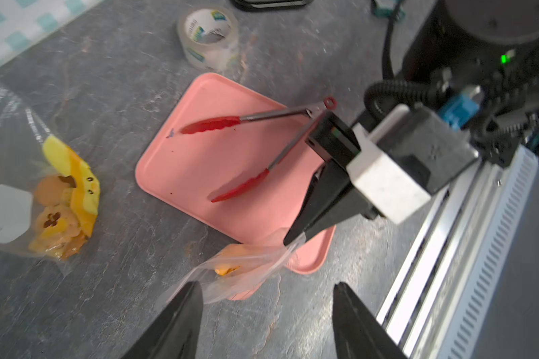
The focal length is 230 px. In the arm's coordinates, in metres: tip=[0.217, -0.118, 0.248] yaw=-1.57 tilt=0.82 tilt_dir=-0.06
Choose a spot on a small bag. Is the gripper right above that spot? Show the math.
Small bag: at (240, 269)
Spot straight below the gripper: (258, 275)
Offset right in the image ≈ -0.015 m
Offset up in the image ≈ 0.004 m
Image right, in the arm's axes = (cos(yaw), sin(yaw)) = (cos(-1.57), sin(-1.57)) = (0.001, -1.000)
Image up, in the arm's axes = (-sin(yaw), cos(yaw)) = (1.000, 0.001)
Move = offset right * image right + offset up * image up = -0.015 * (0.001, -1.000) + 0.004 * (1.000, 0.001) = (0.004, 0.015) m
New position = tip + move = (0.217, -0.118) + (0.004, 0.015) = (0.221, -0.103) m
Distance to move = sqrt(0.004^2 + 0.015^2) = 0.016 m
Lined up (within 0.02 m)? 0.016 < 0.02, so yes
